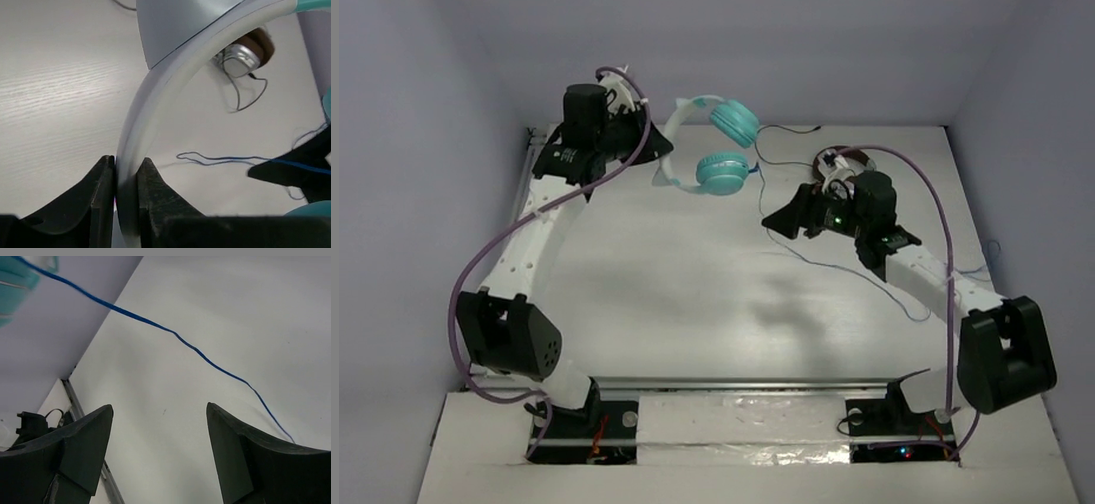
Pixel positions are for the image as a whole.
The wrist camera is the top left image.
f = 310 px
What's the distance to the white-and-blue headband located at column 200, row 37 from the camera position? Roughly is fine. 12 cm
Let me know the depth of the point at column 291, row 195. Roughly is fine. 69 cm
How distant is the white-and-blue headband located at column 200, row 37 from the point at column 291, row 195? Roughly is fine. 66 cm
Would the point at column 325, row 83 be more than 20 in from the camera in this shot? yes
